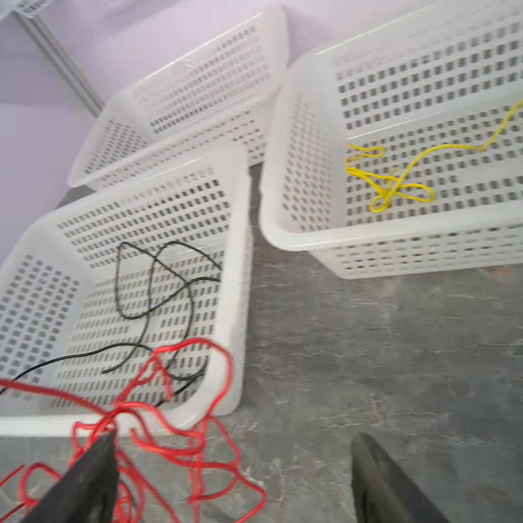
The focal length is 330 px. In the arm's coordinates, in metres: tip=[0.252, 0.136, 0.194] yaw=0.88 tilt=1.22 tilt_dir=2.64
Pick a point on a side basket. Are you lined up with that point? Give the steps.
Side basket: pixel (44, 314)
Going straight down, the gripper lands at: (354, 518)
Gap right in the image ≈ -0.346 m
Gap up in the image ≈ 0.220 m
Image right, in the arm's axes = (cos(yaw), sin(yaw)) = (cos(0.88), sin(0.88)) = (0.637, 0.771)
Image up, in the arm's axes = (-sin(yaw), cos(yaw)) = (-0.771, 0.637)
Move = gap right × image right + gap up × image up = -0.346 × (0.637, 0.771) + 0.220 × (-0.771, 0.637) = (-0.390, -0.127) m
Goal = tip + move = (0.252, 0.136) + (-0.390, -0.127) = (-0.138, 0.009) m
Distance to move = √((-0.390)² + (-0.127)²) = 0.410 m
Lined up (within 0.02 m)? 0.410 ≥ 0.02, so no
